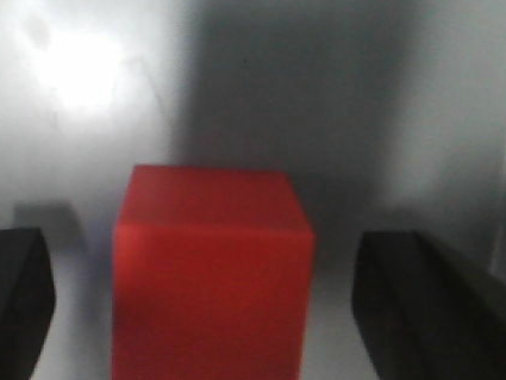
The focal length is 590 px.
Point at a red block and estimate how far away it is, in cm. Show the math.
Location: (212, 243)
Opposite edges: (113, 282), (307, 291)
Apparent size = √((307 - 113)² + (291 - 282)²) = 194 px
Physical size ≈ 3.7 cm
Distance from the camera = focal length · physical size / apparent size = 590 · 3.7 / 194 = 11.3 cm
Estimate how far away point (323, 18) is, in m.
0.136
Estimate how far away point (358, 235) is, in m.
0.148
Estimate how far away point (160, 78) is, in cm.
14.2
